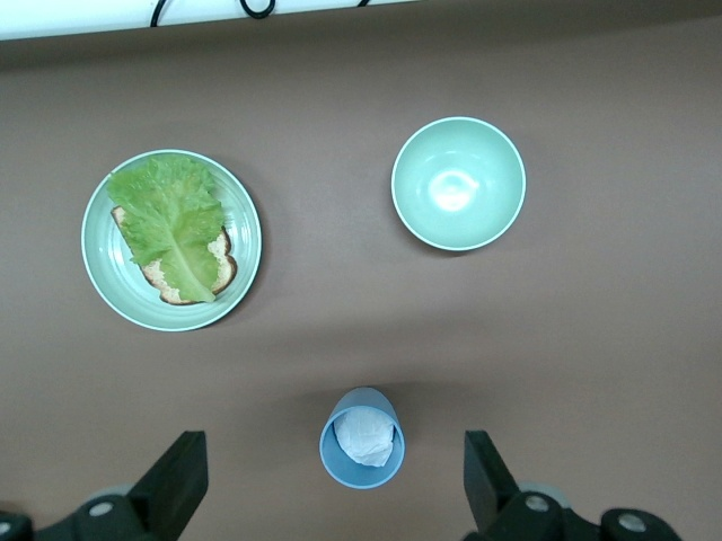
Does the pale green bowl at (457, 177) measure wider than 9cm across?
yes
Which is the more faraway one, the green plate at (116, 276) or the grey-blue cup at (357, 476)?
the green plate
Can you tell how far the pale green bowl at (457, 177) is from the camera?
48.4cm
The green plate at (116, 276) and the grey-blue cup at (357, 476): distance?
34.4cm
